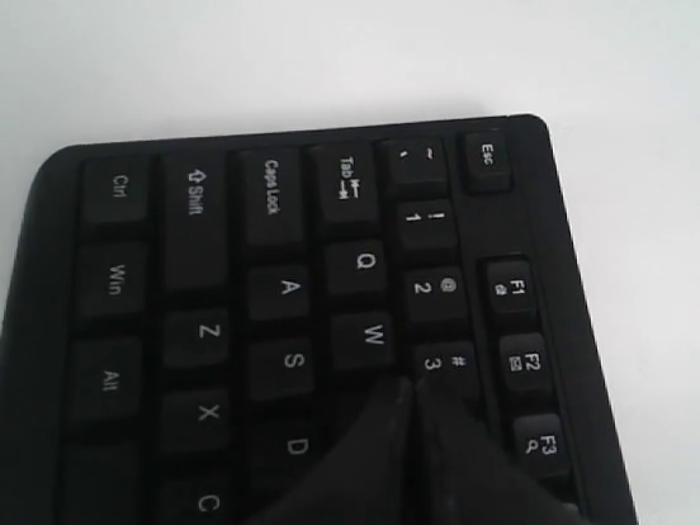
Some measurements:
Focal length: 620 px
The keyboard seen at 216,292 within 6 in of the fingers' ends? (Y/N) Y
